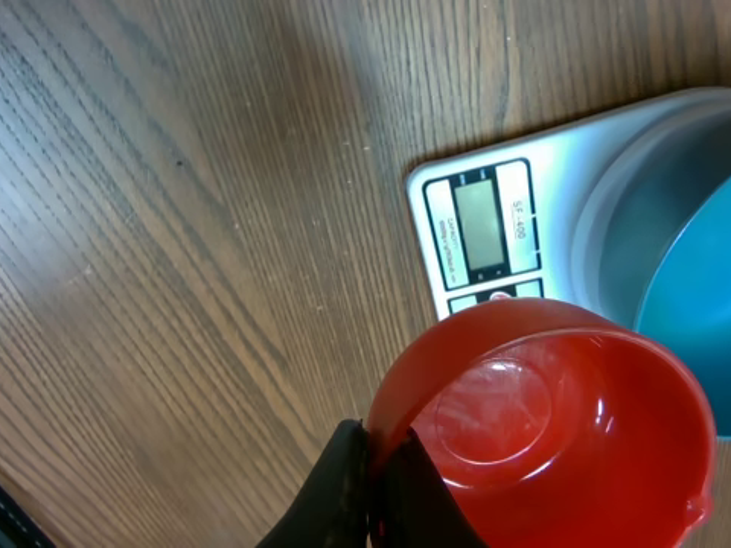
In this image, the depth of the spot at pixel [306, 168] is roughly 10 inches.
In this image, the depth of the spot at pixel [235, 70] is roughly 9 inches.
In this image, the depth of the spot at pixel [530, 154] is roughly 10 inches.
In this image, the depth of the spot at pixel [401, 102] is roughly 10 inches.
